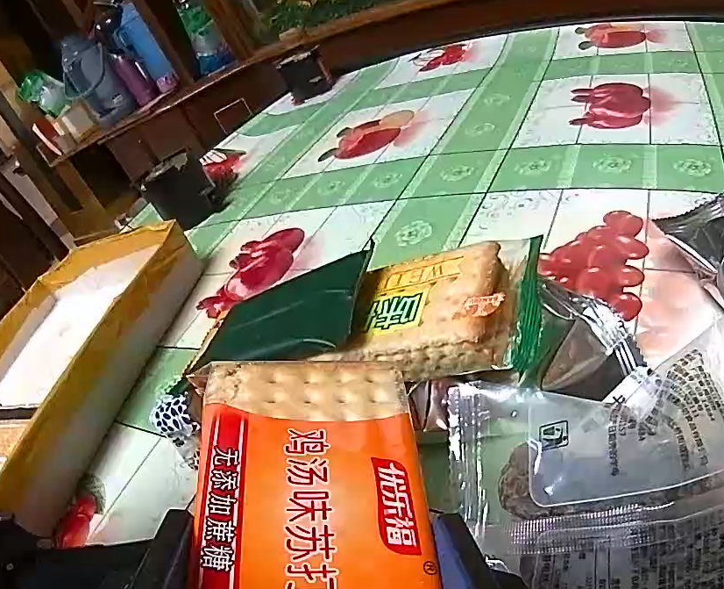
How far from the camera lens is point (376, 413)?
14.0 centimetres

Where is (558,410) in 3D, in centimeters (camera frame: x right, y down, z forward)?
(5.2, 2.9, 13.2)

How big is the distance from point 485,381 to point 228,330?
113 millimetres

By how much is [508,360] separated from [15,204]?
1.127m

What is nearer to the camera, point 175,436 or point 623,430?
point 623,430

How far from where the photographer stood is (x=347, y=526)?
109 mm

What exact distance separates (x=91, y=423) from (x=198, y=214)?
0.791 feet

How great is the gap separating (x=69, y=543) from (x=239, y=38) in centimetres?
152.5

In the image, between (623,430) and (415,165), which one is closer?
(623,430)

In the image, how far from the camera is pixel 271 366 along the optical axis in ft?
0.500

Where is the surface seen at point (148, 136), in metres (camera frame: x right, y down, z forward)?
(-0.676, -0.536, 1.610)

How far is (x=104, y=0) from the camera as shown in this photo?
161.0cm

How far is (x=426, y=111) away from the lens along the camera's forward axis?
457 millimetres

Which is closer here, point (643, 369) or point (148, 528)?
point (643, 369)

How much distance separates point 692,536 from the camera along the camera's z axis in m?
0.098

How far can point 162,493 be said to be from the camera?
22.0 centimetres

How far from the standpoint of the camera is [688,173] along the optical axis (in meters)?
0.255
